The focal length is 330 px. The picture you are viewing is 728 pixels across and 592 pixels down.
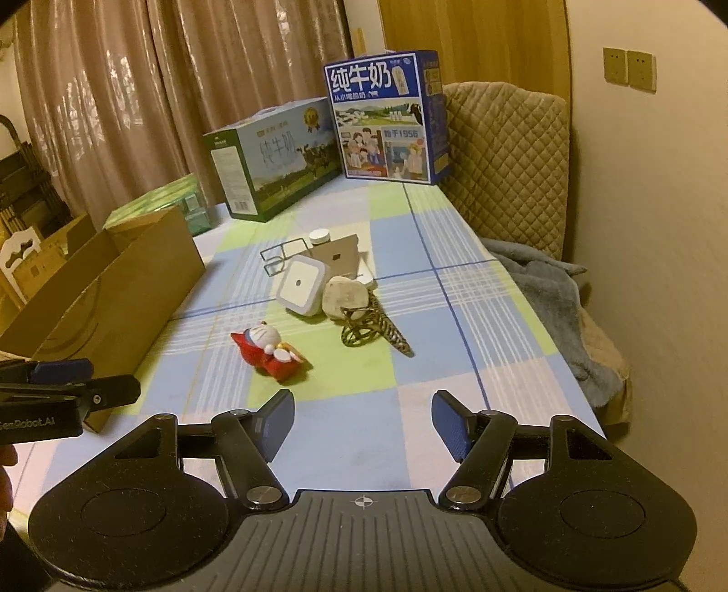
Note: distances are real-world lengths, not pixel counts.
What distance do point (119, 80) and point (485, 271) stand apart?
185.0cm

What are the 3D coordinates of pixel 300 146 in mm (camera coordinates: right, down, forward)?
(-134, -358, 657)

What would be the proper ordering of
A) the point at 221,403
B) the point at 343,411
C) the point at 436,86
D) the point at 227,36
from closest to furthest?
1. the point at 343,411
2. the point at 221,403
3. the point at 436,86
4. the point at 227,36

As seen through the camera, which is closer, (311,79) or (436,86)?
(436,86)

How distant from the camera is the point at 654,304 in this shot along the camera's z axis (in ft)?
1.917

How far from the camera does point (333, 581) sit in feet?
0.123

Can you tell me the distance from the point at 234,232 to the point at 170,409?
0.418 meters

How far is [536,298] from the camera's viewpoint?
69.9 centimetres

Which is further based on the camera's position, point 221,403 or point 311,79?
point 311,79

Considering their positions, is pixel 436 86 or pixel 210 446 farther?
pixel 436 86

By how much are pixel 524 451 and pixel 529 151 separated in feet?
2.751

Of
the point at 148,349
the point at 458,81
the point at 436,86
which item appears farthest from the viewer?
the point at 458,81

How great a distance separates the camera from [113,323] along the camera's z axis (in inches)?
13.49

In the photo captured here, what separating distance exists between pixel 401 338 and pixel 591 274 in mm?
800

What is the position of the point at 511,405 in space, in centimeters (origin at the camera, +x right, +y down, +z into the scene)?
(12.7, 7.8, 26.7)

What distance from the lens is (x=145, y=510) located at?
0.045 meters

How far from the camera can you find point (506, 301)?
1.200ft

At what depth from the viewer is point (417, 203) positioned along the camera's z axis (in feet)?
1.951

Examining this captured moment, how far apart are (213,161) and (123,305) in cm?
39.2

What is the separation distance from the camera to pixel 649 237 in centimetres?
55.9

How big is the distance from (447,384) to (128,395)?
10.07 inches

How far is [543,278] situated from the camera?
0.710 metres

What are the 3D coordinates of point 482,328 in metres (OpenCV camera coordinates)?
(0.125, 0.014, 0.343)
